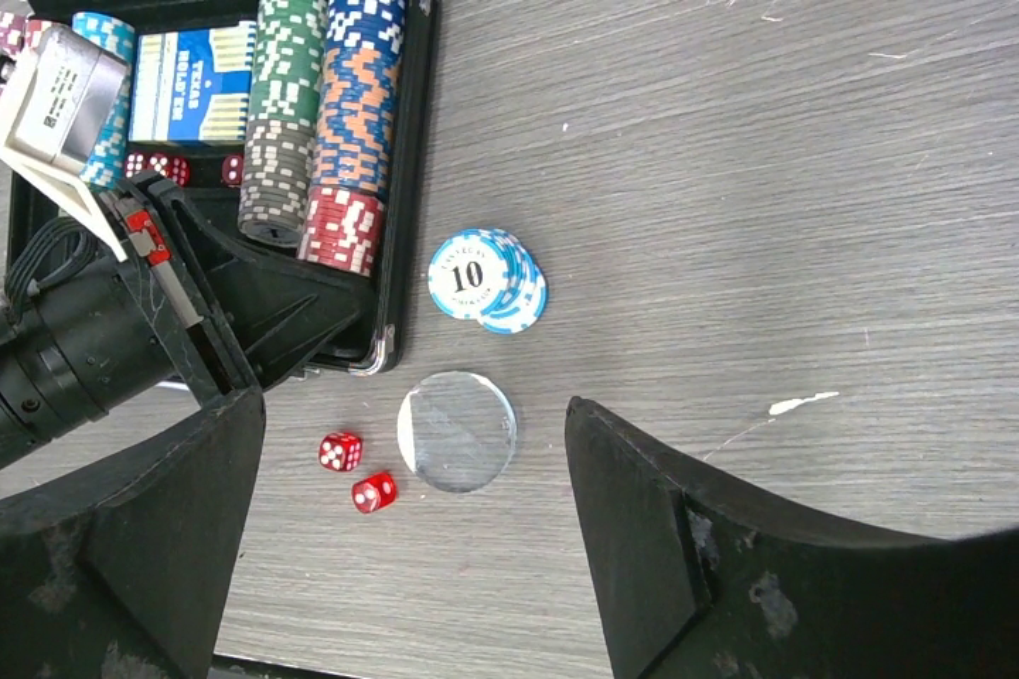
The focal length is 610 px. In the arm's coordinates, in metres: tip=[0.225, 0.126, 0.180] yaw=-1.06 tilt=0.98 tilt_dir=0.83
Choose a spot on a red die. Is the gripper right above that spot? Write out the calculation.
Red die: at (375, 494)
Going straight down, the gripper lands at: (563, 383)
Offset right in the image ~ -0.096 m
Offset up in the image ~ -0.061 m
Image right, in the arm's axes = (cos(yaw), sin(yaw)) = (cos(-1.06), sin(-1.06)) = (0.489, -0.872)
Image up, in the arm's axes = (-sin(yaw), cos(yaw)) = (0.872, 0.489)
Move = offset right * image right + offset up * image up = -0.096 * (0.489, -0.872) + (-0.061) * (0.872, 0.489) = (-0.100, 0.054) m
Target = tip + move = (0.225, 0.126) + (-0.100, 0.054) = (0.125, 0.180) m
Distance to move = sqrt((-0.100)**2 + 0.054**2) = 0.114 m
Lined up (within 0.02 m)? 0.114 >= 0.02, so no
